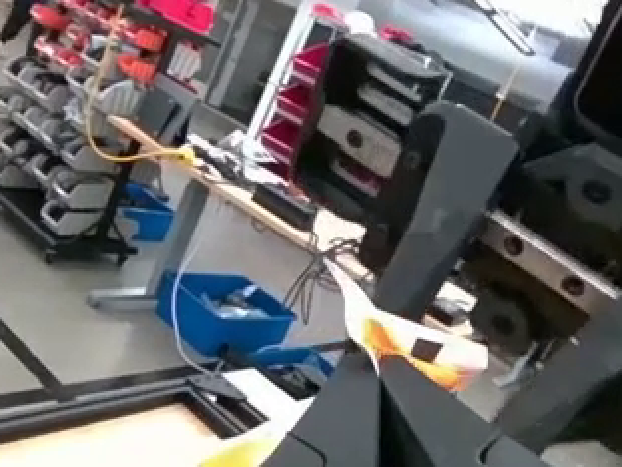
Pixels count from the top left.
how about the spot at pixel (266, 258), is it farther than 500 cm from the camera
no
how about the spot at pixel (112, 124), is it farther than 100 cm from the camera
yes
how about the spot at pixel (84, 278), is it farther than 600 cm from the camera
no
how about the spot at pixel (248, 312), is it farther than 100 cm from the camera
yes
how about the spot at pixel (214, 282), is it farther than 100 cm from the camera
yes
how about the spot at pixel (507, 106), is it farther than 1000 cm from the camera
no
